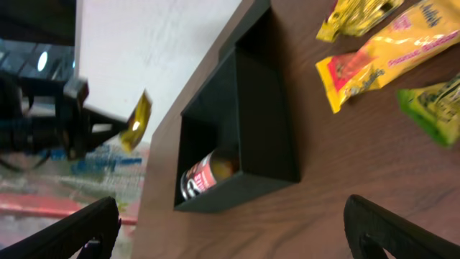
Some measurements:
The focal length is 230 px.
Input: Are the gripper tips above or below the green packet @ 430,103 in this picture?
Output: below
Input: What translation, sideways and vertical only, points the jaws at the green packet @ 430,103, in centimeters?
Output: right by 12.7, up by 2.5
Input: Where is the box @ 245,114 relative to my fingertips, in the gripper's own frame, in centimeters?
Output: right by 1.9, down by 2.4, forward by 17.4
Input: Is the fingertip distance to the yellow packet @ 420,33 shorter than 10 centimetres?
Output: no
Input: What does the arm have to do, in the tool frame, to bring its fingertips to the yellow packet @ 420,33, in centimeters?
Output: right by 14.3, up by 6.4, forward by 11.5
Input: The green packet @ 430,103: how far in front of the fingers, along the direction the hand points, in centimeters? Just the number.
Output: 6.8
